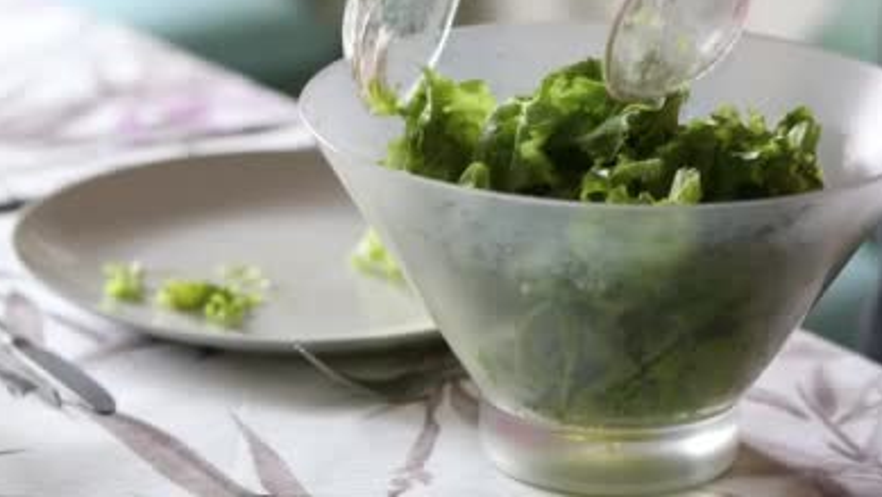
<question>Point column 87, row 307 is how far from the camera? Round it. Don't use digits.</question>
<answer>One hundred twenty-seven centimetres</answer>
<question>How far is the silver knife from me, looking through this camera? Round it. Don't use digits.</question>
<answer>One hundred twenty-six centimetres</answer>
<question>distance the white dinner plate @ column 214, row 239 and the silver knife @ column 19, row 346
Round it. Don't use digits.</question>
<answer>Fifteen centimetres</answer>
<question>Point column 760, row 173 and the white dinner plate @ column 214, row 239: how much farther off is the second one? Round it. Don't use digits.</question>
<answer>Twenty-five centimetres</answer>
<question>How far is point column 211, row 316 from me, looking through this camera? Round it. Don't use digits.</question>
<answer>One hundred twenty-nine centimetres</answer>
<question>Quick one: depth of point column 350, row 76? Round it. Don't use digits.</question>
<answer>One hundred twenty-three centimetres</answer>
